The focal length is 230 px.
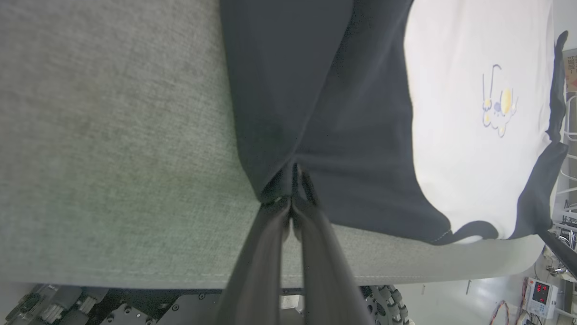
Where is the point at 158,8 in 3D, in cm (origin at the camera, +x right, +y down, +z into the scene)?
(-4.8, -5.7, 8.2)

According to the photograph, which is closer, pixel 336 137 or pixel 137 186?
pixel 137 186

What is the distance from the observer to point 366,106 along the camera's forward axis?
14.5cm

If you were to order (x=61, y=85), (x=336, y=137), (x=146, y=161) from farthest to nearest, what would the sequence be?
(x=336, y=137)
(x=146, y=161)
(x=61, y=85)

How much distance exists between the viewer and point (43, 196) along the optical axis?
3.14 inches

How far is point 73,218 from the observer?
0.284 ft

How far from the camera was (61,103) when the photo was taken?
0.074m

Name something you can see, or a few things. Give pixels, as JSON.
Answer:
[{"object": "red digit display", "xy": [540, 293]}]

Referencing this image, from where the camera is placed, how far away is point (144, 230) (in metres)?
0.102

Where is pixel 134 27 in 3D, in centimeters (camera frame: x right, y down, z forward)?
(-5.6, -4.9, 8.0)

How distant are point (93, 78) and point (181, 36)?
0.116 feet

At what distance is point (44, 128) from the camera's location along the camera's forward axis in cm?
7.4

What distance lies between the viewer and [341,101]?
13.0 cm

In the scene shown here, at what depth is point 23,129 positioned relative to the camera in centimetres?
7.1

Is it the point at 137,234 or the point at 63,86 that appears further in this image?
the point at 137,234

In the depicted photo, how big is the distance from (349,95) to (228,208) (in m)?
0.090
